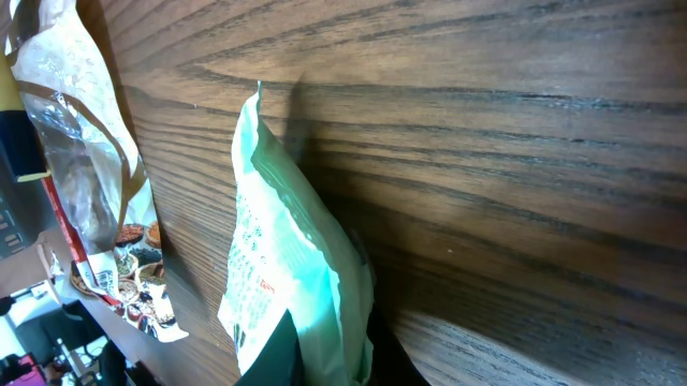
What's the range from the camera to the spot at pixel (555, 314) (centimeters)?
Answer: I'd say 7.1 centimeters.
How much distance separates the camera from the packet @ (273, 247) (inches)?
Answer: That's 3.0 inches.
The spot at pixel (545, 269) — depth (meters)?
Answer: Depth: 0.069 meters.
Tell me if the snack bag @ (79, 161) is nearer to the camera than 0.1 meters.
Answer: no
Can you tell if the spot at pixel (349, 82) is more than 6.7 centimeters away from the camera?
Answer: yes
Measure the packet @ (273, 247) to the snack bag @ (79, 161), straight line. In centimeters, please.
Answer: About 17.0 centimeters apart.
